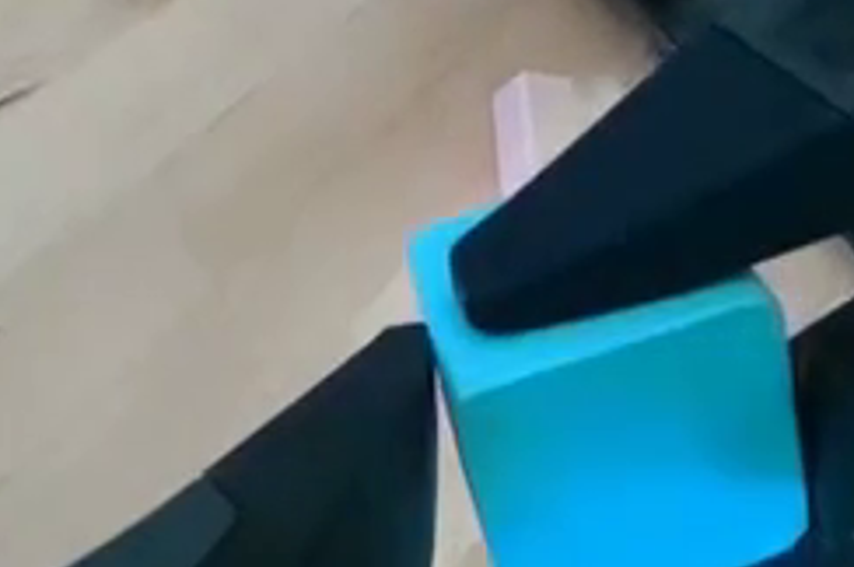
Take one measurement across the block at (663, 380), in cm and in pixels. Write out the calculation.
Actual size ≈ 3.1 cm
Opposite edges: (456, 437), (787, 347)
Size in pixels = √((787 − 456)² + (437 − 347)²) = 343 px
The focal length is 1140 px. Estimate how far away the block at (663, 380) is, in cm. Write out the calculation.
Depth = focal length × actual size ÷ size in pixels = 1140 × 3.1 ÷ 343 = 10.3 cm
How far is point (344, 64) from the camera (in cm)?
48.7
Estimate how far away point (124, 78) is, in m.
0.433
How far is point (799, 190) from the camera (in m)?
0.101
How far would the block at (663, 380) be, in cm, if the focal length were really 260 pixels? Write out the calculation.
Depth = focal length × actual size ÷ size in pixels = 260 × 3.1 ÷ 343 = 2.3 cm
